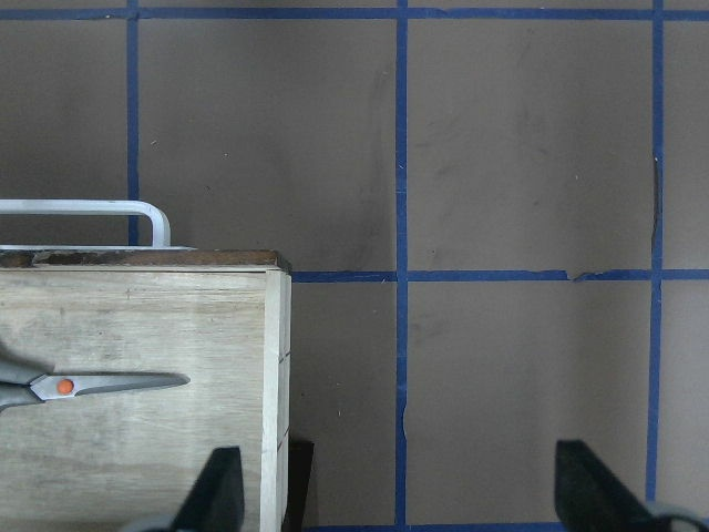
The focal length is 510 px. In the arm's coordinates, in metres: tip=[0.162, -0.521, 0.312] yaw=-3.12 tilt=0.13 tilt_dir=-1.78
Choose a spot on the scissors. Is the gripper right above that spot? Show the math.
Scissors: pixel (26, 385)
Going straight down, the gripper lands at: (363, 338)
Gap right in the image ≈ -0.233 m
Gap up in the image ≈ -0.013 m
Image right, in the arm's axes = (cos(yaw), sin(yaw)) = (cos(-3.12), sin(-3.12)) = (-1.000, -0.022)
Image up, in the arm's axes = (-sin(yaw), cos(yaw)) = (0.022, -1.000)
Move = gap right × image right + gap up × image up = -0.233 × (-1.000, -0.022) + (-0.013) × (0.022, -1.000) = (0.233, 0.018) m
New position = tip + move = (0.162, -0.521) + (0.233, 0.018) = (0.395, -0.503) m
Length of the move = √(0.233² + 0.018²) = 0.234 m
Lined up (within 0.02 m)? 0.234 ≥ 0.02, so no
